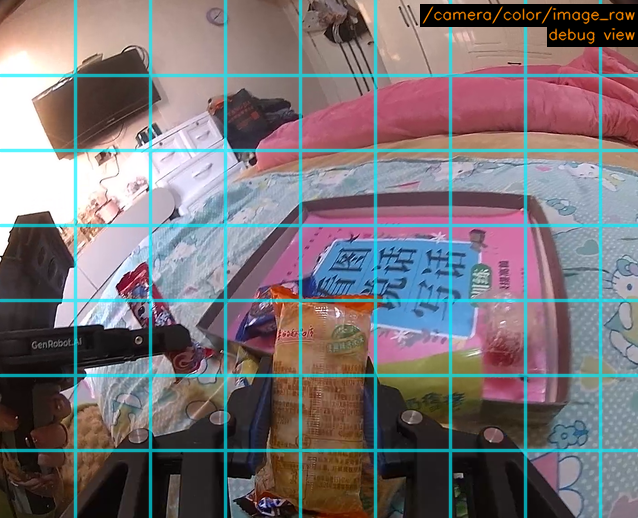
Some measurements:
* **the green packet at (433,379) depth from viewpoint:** 0.118 m
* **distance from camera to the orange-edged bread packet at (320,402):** 0.091 m
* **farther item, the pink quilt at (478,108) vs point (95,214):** point (95,214)
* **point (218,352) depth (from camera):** 0.258 m
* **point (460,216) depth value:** 0.282 m
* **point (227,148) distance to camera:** 1.579 m
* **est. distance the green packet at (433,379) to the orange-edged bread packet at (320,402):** 0.063 m
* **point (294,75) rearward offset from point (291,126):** 1.663 m
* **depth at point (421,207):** 0.306 m
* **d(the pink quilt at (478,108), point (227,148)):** 1.481 m
